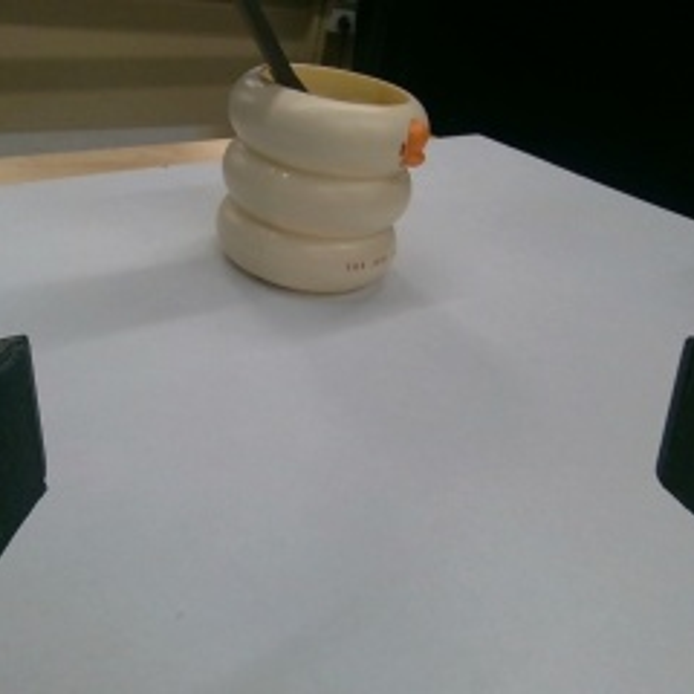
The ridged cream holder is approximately 9.5 cm in width.
